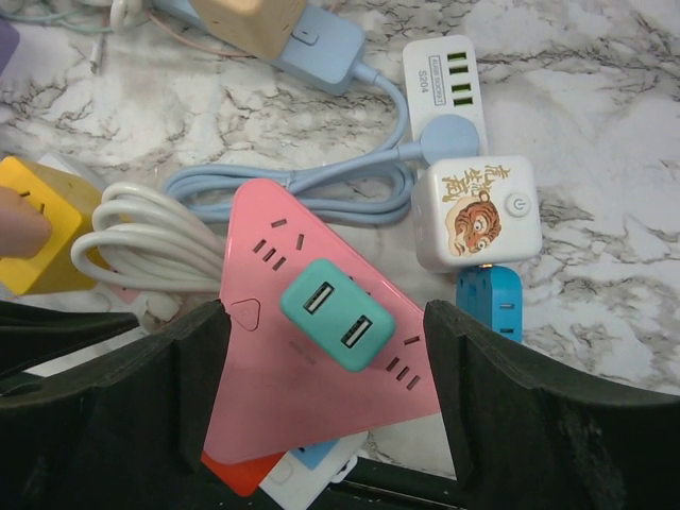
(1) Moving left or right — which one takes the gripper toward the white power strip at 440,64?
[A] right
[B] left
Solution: [A] right
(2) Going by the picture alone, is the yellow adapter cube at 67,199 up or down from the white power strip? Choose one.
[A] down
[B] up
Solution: [A] down
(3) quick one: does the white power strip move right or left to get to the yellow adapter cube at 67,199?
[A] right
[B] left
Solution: [B] left
